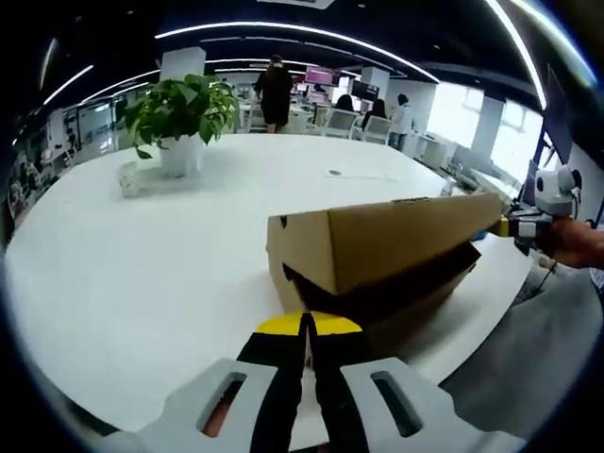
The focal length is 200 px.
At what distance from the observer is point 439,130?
415.4 cm

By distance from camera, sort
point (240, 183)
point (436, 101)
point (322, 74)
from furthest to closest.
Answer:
1. point (436, 101)
2. point (322, 74)
3. point (240, 183)

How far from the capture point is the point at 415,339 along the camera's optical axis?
0.680 ft

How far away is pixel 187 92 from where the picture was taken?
0.993ft

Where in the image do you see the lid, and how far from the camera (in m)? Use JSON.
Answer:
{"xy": [387, 241], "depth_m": 0.091}

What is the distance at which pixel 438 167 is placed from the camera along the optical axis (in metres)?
3.90

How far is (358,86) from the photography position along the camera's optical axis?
3209 mm

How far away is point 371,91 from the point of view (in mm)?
3280

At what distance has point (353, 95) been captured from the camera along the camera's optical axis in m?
3.32

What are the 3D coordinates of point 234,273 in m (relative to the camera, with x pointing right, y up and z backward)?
(-0.107, -0.070, -0.264)

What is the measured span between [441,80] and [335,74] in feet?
12.41

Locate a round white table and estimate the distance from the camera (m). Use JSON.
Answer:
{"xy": [142, 274], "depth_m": 0.220}

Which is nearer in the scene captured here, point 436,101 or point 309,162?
point 309,162

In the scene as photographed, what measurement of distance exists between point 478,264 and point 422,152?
464.7 cm

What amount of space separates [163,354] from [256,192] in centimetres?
38.7

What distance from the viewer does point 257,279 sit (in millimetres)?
263

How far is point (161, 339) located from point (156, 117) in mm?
454

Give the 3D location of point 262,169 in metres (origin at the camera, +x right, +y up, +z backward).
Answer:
(-0.142, 0.166, -0.578)

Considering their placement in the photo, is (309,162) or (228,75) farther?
(228,75)
